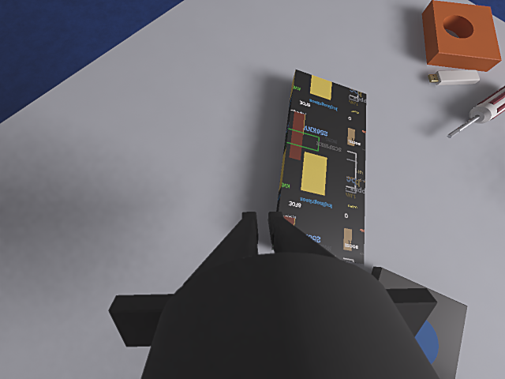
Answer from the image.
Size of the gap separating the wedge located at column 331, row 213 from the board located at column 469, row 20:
72 mm
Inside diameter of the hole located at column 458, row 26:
29 mm
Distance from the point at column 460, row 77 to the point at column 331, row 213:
182 mm
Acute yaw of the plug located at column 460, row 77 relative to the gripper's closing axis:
2 deg
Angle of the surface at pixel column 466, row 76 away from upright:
87 deg
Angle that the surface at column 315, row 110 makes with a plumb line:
76 deg
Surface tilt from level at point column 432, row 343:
0 deg
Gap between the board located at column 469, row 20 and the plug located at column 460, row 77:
5 mm
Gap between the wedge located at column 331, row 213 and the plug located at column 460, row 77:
61 mm
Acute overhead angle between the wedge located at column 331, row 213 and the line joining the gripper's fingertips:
81 deg
